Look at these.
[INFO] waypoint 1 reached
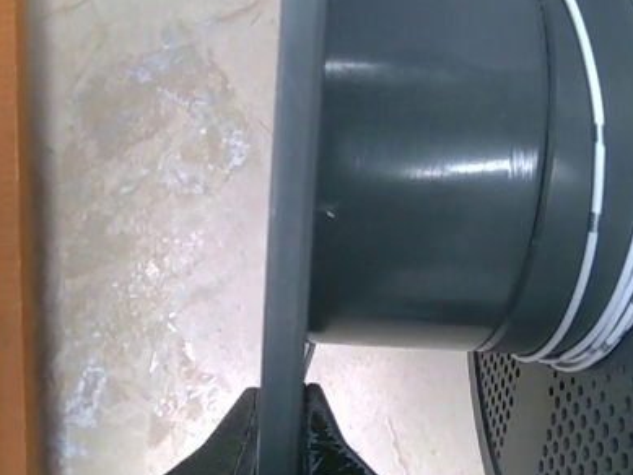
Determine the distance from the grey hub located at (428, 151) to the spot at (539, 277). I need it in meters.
0.029 m
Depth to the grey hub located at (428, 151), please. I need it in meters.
0.109 m
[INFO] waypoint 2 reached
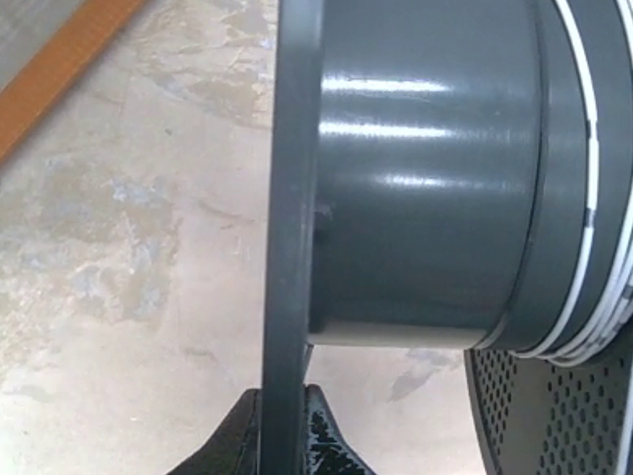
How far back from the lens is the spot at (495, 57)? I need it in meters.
0.112 m
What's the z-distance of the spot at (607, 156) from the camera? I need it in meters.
0.110 m
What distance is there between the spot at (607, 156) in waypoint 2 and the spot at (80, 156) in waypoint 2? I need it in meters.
0.312 m
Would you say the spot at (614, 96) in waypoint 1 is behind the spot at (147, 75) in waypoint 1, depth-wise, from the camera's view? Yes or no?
no
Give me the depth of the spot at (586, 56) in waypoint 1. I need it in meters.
0.112 m
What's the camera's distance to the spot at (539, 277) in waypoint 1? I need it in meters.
0.115 m
